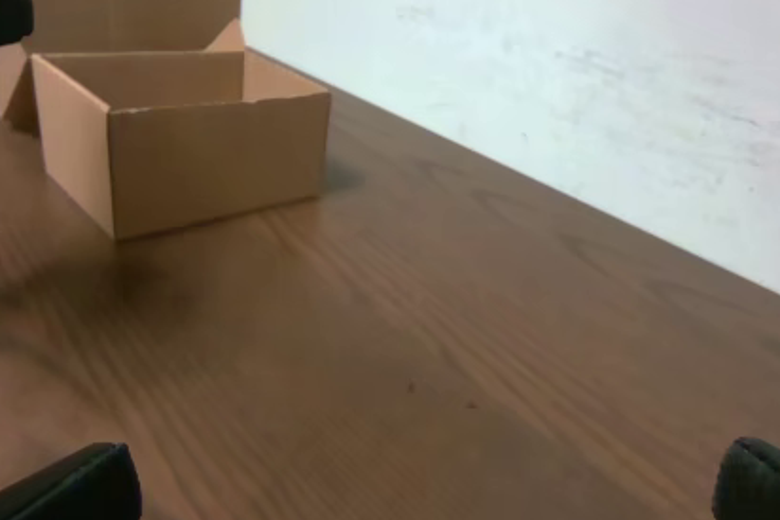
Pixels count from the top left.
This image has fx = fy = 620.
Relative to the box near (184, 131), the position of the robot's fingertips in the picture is lower.
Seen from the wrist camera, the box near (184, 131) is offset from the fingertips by 0.172 m to the left.
